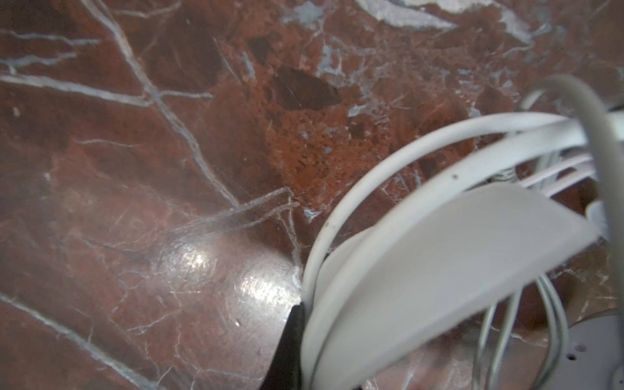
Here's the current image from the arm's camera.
Prompt: What is the depth value of pixel (421,373) (inches)? Number only.
Response: 5.7

Prompt: What's the distance from my viewpoint to pixel (261,298) (inches)? Number only.
Response: 4.5

Prompt: I'd like the distance from the camera to pixel (384,199). (in inches) Number only.
Response: 4.3

Prompt: If you measured straight from pixel (163,257) to pixel (261,298) with a ruler, what would you get (inches)? Number only.
Response: 2.0

Prompt: depth from camera for pixel (163,257)
(in inches) Number only.
Response: 4.0

Prompt: Which of pixel (549,68) and pixel (131,54) is at the greater distance from the camera?
Response: pixel (549,68)

